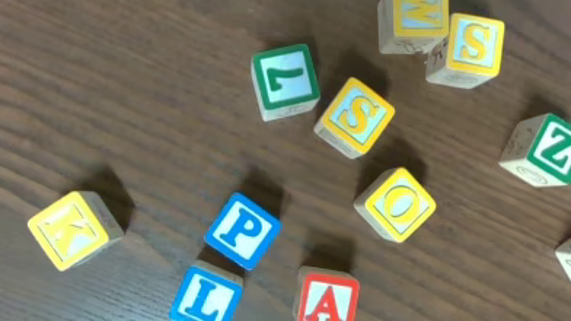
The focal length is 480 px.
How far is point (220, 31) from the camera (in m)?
0.267
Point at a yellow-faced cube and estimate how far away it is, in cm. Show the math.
Position in the image: (396, 205)
Endpoints: (374, 184), (417, 227)
Apparent size = √((417 − 374)² + (227 − 184)²) = 61 px
True size ≈ 3.3 cm
Depth = focal length × true size ÷ apparent size = 480 × 3.3 ÷ 61 = 26.0 cm
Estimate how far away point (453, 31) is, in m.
0.248
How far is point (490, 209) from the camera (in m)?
0.286
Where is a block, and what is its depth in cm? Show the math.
Position in the image: (76, 229)
Endpoints: (44, 249), (107, 207)
Apparent size = √((107 − 44)² + (249 − 207)²) = 76 px
True size ≈ 3.7 cm
Depth = focal length × true size ÷ apparent size = 480 × 3.7 ÷ 76 = 23.4 cm
